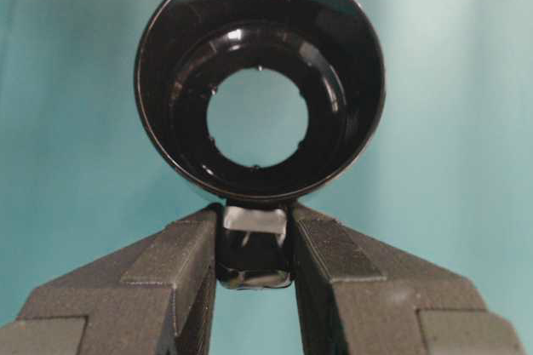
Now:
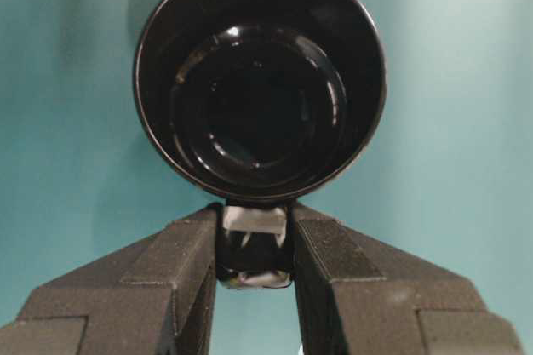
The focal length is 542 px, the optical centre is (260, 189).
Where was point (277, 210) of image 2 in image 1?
moved
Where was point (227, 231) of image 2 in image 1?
moved
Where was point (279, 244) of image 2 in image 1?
moved
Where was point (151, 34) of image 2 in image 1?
moved
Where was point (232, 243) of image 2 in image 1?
moved
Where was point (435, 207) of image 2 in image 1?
[405, 144]
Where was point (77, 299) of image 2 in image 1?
on the gripper
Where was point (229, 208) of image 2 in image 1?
moved
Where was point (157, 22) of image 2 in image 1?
moved
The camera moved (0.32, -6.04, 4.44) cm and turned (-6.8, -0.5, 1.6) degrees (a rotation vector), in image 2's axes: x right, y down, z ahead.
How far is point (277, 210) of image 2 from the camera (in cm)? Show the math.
Match in image 1: it moved, so can't triangulate
Depth by eye: about 13.7 cm
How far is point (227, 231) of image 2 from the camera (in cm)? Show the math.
Match in image 1: it moved, so can't triangulate
Depth by eye: about 13.6 cm
